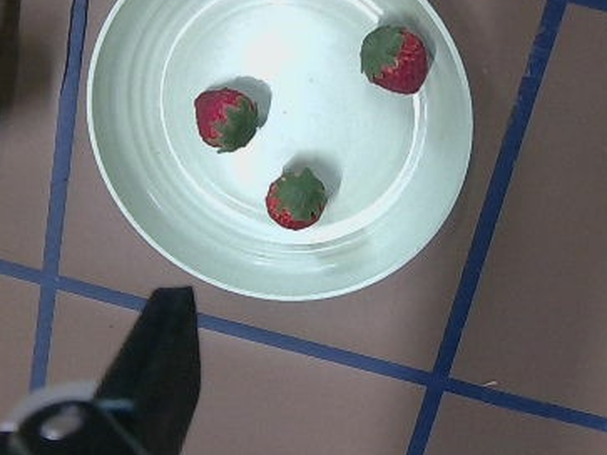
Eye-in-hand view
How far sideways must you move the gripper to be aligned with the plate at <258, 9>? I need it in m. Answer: 0.08 m left.
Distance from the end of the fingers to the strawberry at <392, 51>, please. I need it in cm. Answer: 22 cm.
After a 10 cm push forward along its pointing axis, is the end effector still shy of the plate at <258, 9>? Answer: Yep.
